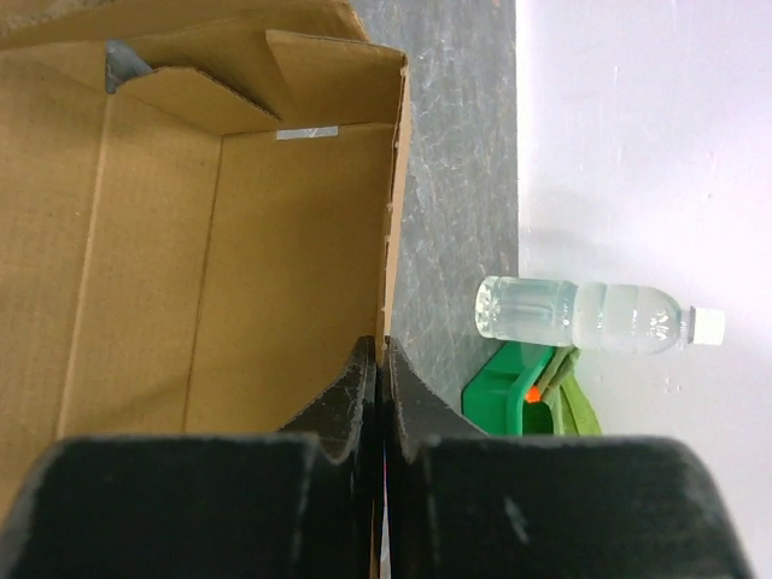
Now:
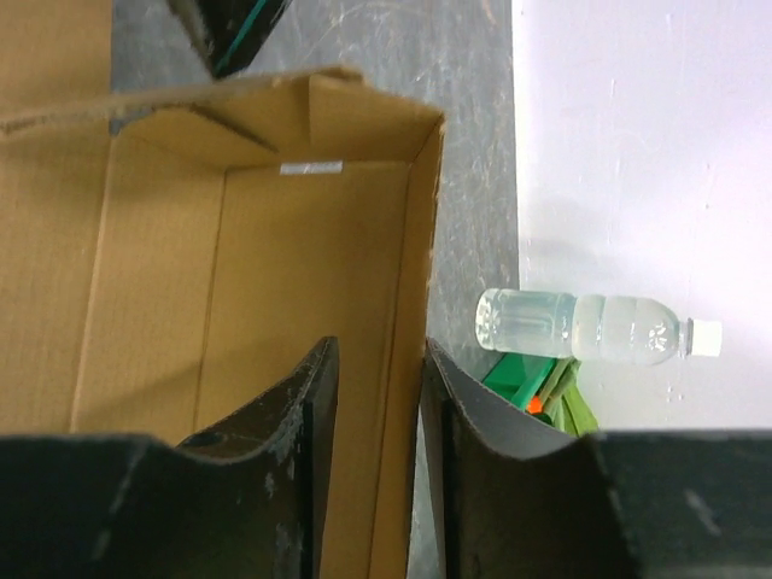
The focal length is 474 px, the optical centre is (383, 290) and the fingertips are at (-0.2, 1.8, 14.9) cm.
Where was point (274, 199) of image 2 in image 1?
[268, 171]
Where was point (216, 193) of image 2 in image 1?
[215, 161]
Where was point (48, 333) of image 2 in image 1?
[40, 300]
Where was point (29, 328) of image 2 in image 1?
[20, 292]
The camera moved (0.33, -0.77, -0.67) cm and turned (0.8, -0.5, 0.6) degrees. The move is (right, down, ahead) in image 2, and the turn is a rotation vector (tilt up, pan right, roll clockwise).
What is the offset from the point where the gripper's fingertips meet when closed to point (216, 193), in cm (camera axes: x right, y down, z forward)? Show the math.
Match in image 1: (215, 161)
Lens distortion: small
Corrected for the turn = (215, 161) rotated by (-0.8, 0.5, -0.6) degrees = (219, 170)
Parallax in y = 170 - 193 = -23 px
Pixels from centre = 170 - 290 = -120 px
Depth = (focal length * move down - pixels from centre * move ahead) / parallax = (474 * (-0.77) - (-120) * (-0.67)) / (-23) = (-364.98 - 80.4) / (-23) = -445.38 / (-23) = 19.4 cm
Right of the camera = (x - centre x) * depth / focal length = (216 - 383) * 19.4 / 474 = -6.8 cm
Down from the camera = (y - centre y) * depth / focal length = (193 - 290) * 19.4 / 474 = -4.0 cm
Offset = (right, down, depth) - fingertips = (-6.8, -4.0, 19.4) - (-0.2, 1.8, 14.9) = (-6.6, -5.8, 4.5) cm
Would the fingertips close on that exact spot? no
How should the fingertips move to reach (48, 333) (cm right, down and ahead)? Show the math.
Match in image 1: (40, 300)
Lens distortion: small
Corrected for the turn = (40, 300) rotated by (-0.8, 0.5, -0.6) degrees = (46, 310)
Parallax in y = 310 - 333 = -23 px
Pixels from centre = 310 - 290 = 20 px
Depth = (focal length * move down - pixels from centre * move ahead) / parallax = (474 * (-0.77) - 20 * (-0.67)) / (-23) = (-364.98 - (-13.4)) / (-23) = -351.58 / (-23) = 15.3 cm
Right of the camera: about -11.0 cm
Down from the camera: about 1.4 cm
Offset = (right, down, depth) - fingertips = (-11.0, 1.4, 15.3) - (-0.2, 1.8, 14.9) = (-10.8, -0.4, 0.4) cm
Would the fingertips close on that exact spot? no
